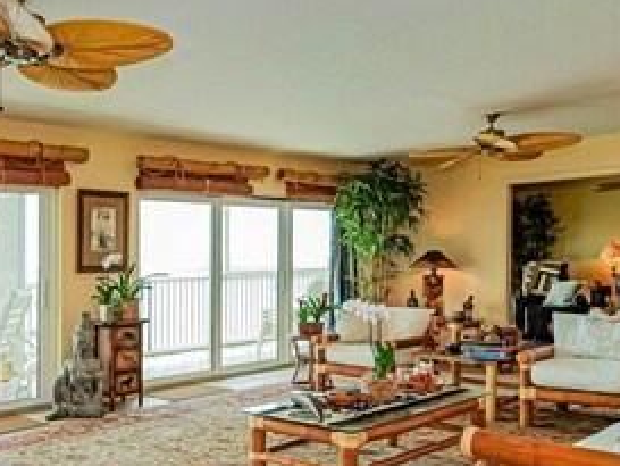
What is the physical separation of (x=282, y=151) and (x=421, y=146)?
1.32 metres

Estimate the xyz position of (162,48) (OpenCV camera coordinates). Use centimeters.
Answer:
(-53, -65, 246)

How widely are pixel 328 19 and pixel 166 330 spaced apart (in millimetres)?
4578

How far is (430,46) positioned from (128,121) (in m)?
2.53

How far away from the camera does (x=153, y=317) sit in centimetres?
688

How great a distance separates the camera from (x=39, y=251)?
536cm

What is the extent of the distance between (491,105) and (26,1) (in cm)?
356

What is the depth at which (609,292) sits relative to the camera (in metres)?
9.13

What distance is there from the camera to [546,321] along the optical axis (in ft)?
27.6

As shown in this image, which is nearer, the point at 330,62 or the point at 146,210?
the point at 330,62

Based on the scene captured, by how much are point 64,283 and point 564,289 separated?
5963 millimetres

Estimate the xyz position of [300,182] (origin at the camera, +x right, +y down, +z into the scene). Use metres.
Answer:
(-0.15, -0.51, 7.51)

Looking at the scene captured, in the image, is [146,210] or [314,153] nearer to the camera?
[146,210]

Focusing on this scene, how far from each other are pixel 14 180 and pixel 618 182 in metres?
7.36

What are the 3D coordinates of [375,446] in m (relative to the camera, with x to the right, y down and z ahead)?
(0.38, 1.35, 4.56)

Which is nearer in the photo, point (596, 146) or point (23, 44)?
point (23, 44)

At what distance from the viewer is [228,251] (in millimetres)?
7291

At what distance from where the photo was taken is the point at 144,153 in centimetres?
609

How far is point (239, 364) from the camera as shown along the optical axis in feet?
23.8

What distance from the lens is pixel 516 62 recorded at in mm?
4274

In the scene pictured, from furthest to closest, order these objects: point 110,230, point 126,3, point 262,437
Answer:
point 110,230 → point 262,437 → point 126,3

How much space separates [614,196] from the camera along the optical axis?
968cm

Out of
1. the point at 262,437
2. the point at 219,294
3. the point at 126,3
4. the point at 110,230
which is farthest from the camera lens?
the point at 219,294
